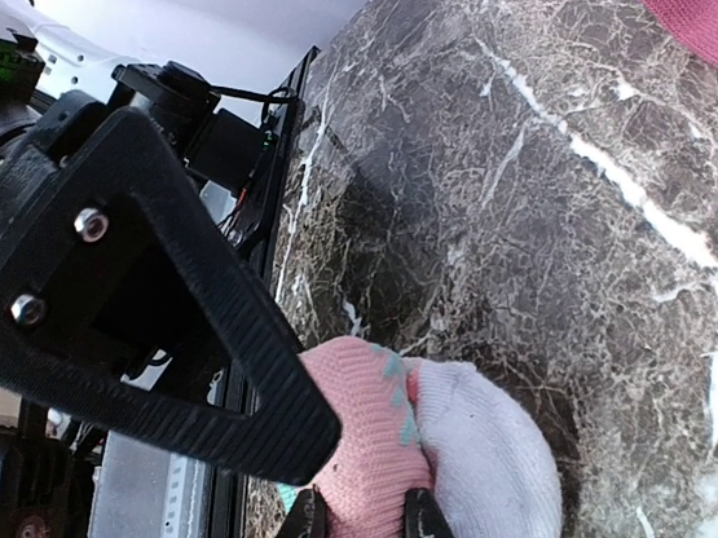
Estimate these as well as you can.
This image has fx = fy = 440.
**I'd like the distance from the camera to point (481, 145). Measure in metres. Number only.**
0.167

**camera to point (644, 396) distance pls
Measure in metres. Number only.**
0.082

**What's the spatial distance between point (506, 20) and point (264, 265)? Measure in metres. Number only.**
0.215

